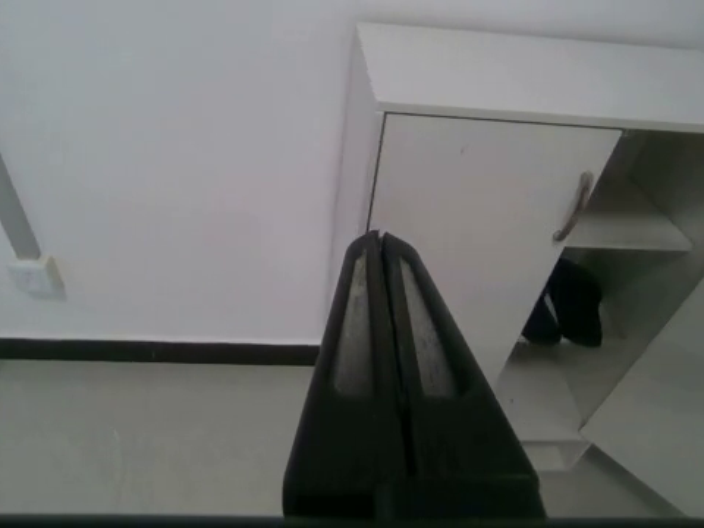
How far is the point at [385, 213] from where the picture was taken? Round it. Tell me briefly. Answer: Depth: 20 inches.
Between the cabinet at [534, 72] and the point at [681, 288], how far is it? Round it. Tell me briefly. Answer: Just about 17 inches.
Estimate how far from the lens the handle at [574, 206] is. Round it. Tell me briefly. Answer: I'd estimate 21 inches.
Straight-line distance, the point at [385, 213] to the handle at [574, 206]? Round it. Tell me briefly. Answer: They're about 9 inches apart.
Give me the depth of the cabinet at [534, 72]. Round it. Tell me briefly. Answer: That's 22 inches.
